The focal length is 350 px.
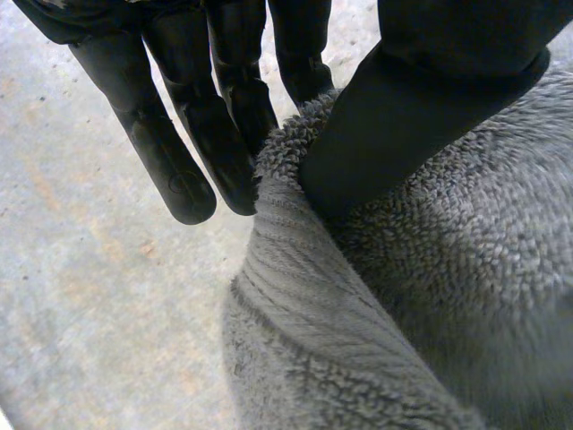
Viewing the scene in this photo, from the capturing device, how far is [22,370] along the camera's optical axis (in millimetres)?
592

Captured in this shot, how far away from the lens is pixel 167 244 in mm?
669

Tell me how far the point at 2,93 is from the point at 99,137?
17.6cm

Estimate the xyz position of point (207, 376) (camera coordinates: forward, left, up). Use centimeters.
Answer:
(66.1, 15.1, -30.0)

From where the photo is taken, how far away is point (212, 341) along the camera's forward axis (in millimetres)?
669

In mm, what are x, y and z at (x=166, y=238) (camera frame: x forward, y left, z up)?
(669, 229, -40)

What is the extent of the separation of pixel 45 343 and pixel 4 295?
0.354 feet

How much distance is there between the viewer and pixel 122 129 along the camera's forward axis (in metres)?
0.669

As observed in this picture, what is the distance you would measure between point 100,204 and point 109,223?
0.038 meters

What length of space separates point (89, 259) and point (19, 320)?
0.481 ft

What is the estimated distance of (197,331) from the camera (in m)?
0.665

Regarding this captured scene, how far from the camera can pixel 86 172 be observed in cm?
64.6

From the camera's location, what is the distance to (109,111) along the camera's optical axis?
0.668 m

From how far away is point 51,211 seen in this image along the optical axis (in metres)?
0.625

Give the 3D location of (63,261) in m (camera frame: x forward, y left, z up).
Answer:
(0.622, 0.400, -0.077)

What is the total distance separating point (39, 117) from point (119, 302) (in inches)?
14.45

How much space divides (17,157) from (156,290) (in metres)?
0.342

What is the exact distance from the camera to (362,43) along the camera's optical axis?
0.817 metres
